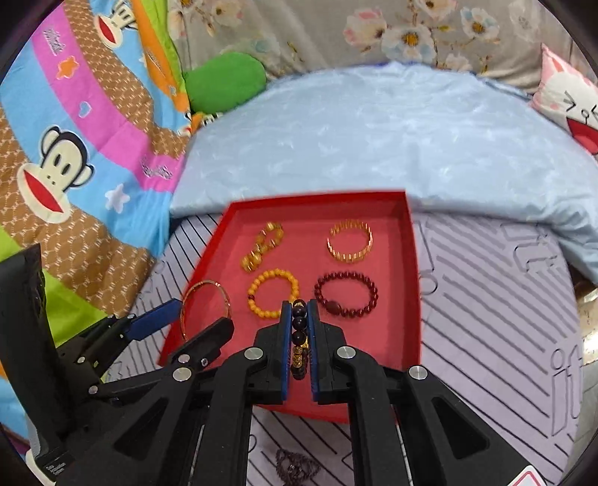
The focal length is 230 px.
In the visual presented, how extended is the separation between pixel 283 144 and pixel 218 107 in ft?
1.754

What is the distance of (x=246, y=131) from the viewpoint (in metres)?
0.530

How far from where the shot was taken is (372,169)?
1.021ft

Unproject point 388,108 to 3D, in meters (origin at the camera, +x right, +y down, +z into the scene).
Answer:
(0.208, -0.336, 0.438)

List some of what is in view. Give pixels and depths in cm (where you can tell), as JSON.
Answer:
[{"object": "colourful monkey blanket", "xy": [75, 150]}, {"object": "thin gold bangle", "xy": [185, 298]}, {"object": "red tray", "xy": [318, 196], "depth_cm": 28.8}]

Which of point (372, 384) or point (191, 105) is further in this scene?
point (191, 105)

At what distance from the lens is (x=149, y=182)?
1.464ft

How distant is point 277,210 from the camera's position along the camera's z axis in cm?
32.1

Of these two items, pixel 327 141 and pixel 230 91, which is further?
pixel 230 91

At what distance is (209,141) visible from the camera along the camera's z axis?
56.1 cm

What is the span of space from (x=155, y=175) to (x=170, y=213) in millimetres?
142

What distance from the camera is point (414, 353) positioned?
0.154 metres

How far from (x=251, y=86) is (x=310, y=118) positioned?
0.493 m

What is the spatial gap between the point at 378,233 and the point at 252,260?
167 mm

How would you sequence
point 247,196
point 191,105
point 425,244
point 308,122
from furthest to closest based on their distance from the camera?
point 191,105, point 308,122, point 247,196, point 425,244

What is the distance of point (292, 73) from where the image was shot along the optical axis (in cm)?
79.5

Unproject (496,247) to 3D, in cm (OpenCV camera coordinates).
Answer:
(24.9, -0.5, 21.6)

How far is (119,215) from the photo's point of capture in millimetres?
368
